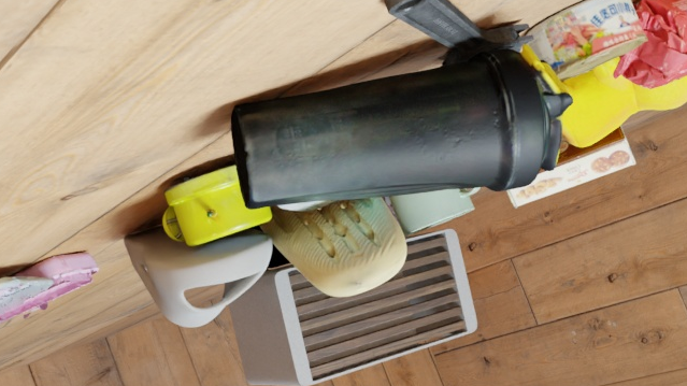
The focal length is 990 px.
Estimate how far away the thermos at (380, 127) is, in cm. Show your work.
Opposite edges: (238, 176), (568, 105)
Physical span across the view ~ 22.4 cm
Apparent span = sqrt((568 - 238)**2 + (176 - 105)**2) = 338 px
Depth = focal length * physical span / apparent span = 990 * 22.4 / 338 = 65.6 cm
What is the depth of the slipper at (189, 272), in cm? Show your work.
Opposite edges: (127, 250), (273, 249)
Physical span across the view ~ 13.6 cm
Apparent span = sqrt((273 - 127)**2 + (250 - 249)**2) = 146 px
Depth = focal length * physical span / apparent span = 990 * 13.6 / 146 = 92.2 cm
